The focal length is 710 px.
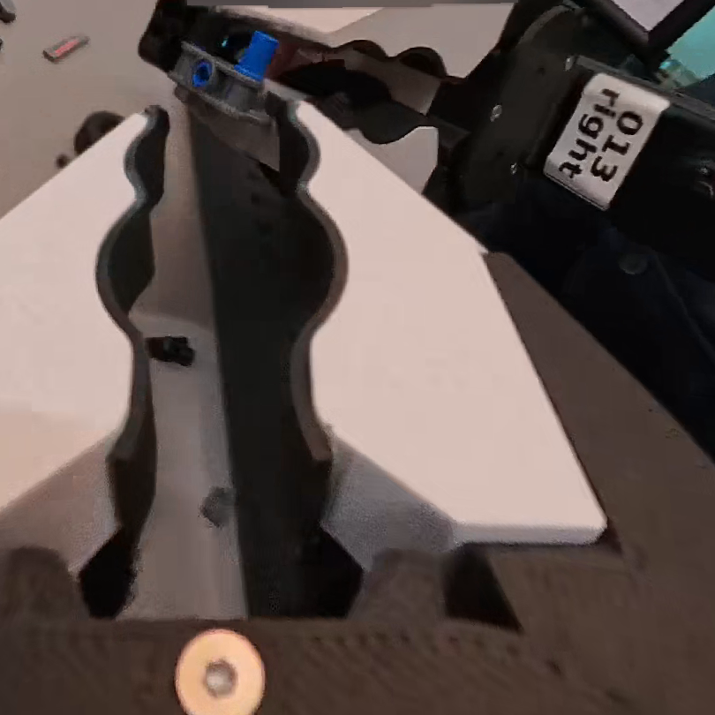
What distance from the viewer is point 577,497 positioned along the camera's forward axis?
2.94 inches

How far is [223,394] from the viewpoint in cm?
30.7

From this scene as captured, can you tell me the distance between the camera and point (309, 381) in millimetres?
79

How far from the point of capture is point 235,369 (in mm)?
308

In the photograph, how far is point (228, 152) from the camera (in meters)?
0.388

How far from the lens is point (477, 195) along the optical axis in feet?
0.814

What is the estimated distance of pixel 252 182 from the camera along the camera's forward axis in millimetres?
386

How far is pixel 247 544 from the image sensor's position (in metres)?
0.269

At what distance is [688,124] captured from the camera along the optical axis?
0.223 metres
